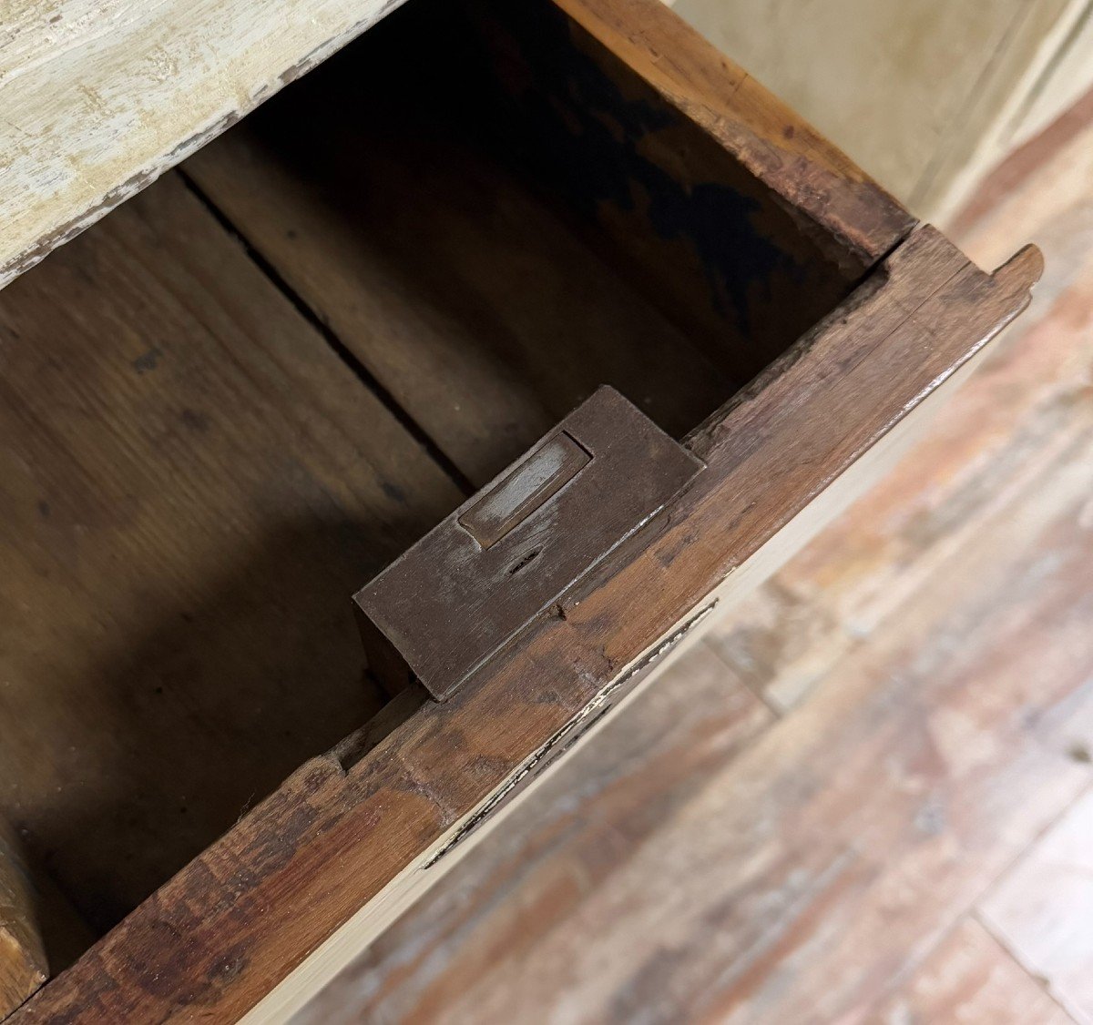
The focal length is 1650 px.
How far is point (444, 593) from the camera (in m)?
0.394
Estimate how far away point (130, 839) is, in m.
0.470
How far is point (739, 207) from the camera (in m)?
0.454
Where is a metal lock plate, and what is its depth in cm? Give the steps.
Location: (519, 544)
Edge pixels: (372, 665), (660, 430)
Apparent size = √((660 − 372)² + (665 − 430)²) = 372 px
True size ≈ 9.0 cm
Distance from the camera = focal length × true size ÷ apparent size = 1650 × 9.0 ÷ 372 = 39.9 cm
